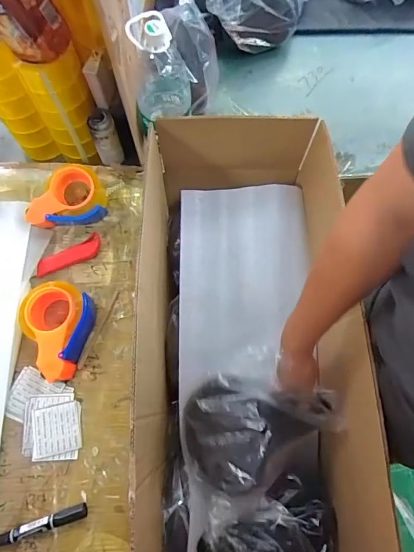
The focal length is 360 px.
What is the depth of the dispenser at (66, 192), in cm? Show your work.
Edge pixels: (26, 208), (106, 208)
True size ≈ 15.1 cm
Size in the image = 106 - 26 = 80 px
Depth = focal length * true size / size in the image = 360 * 15.1 / 80 = 68.0 cm
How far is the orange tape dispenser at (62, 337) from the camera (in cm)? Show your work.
Edge pixels: (55, 281), (55, 382)
True size ≈ 17.1 cm
Size in the image = 382 - 281 = 101 px
Depth = focal length * true size / size in the image = 360 * 17.1 / 101 = 61.0 cm
